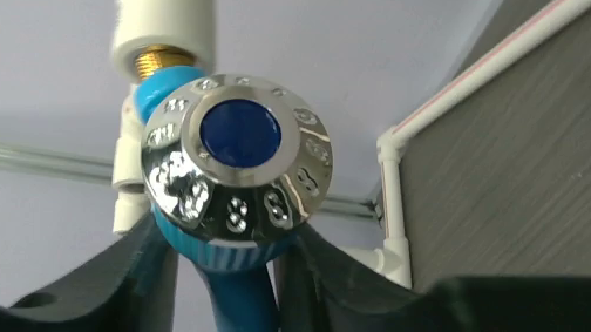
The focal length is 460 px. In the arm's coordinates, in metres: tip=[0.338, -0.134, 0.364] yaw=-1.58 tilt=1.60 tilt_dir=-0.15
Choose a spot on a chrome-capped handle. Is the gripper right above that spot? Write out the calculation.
Chrome-capped handle: pixel (237, 151)
Spot straight below the gripper: right of the image
Error right in the image ~ 0.048 m (measured parallel to the ground, though from here the point appears left of the landing spot)
Error up in the image ~ -0.028 m
Image right, in the arm's axes = (cos(yaw), sin(yaw)) = (cos(-1.58), sin(-1.58)) = (-0.009, -1.000)
Image up, in the arm's axes = (-sin(yaw), cos(yaw)) = (1.000, -0.009)
Move = error right * image right + error up * image up = 0.048 * (-0.009, -1.000) + (-0.028) * (1.000, -0.009) = (-0.028, -0.048) m
Goal = tip + move = (0.338, -0.134) + (-0.028, -0.048) = (0.310, -0.182) m
Distance to move = sqrt((-0.028)**2 + (-0.048)**2) = 0.056 m
Lined up (within 0.02 m)? 0.056 >= 0.02, so no
